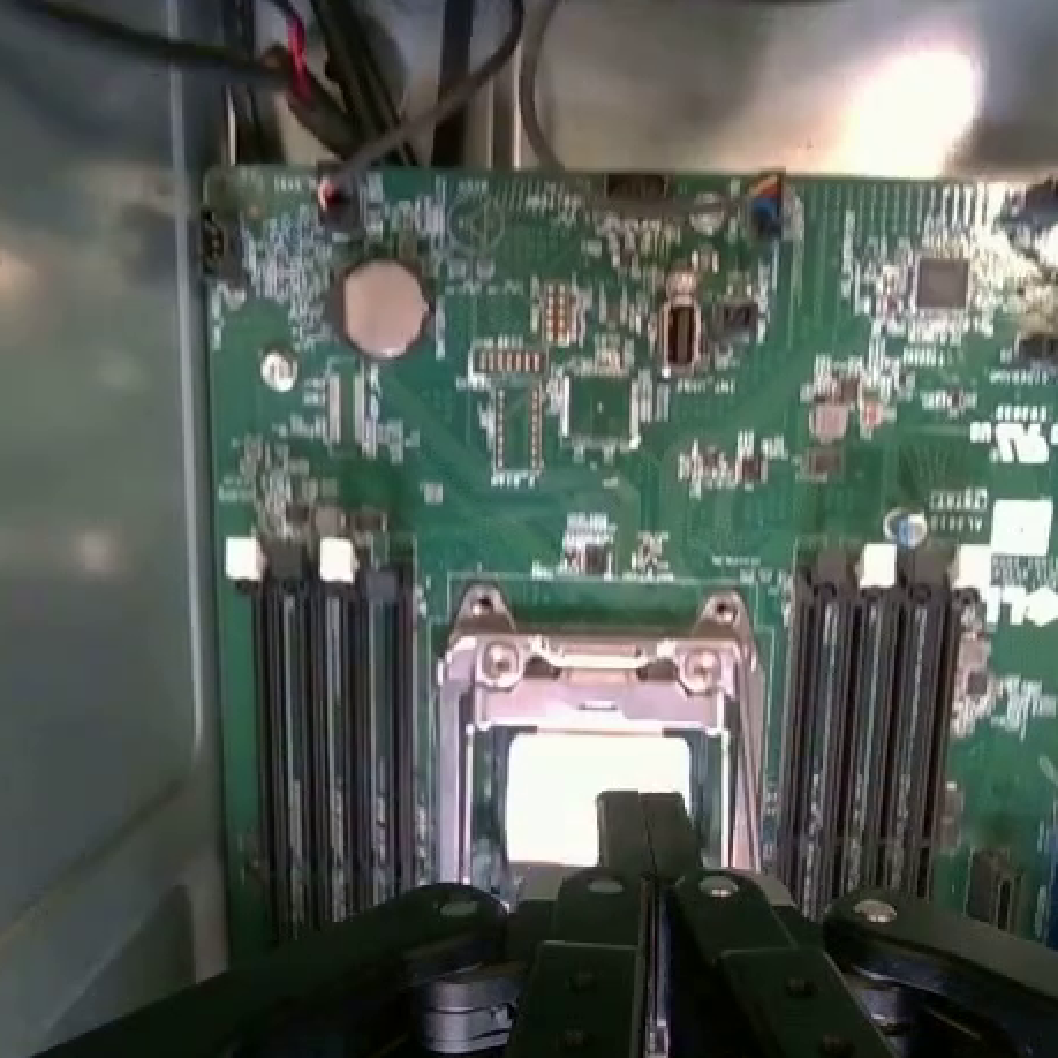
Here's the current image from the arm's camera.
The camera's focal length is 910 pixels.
Would the part of the motherboard at <886, 416> be in the half of this photo touching the neighbouring image if the neighbour went on the left?
Answer:
No
To centre the motherboard at <886, 416>, which direction would be productive to pan, right or left?
Answer:
Right
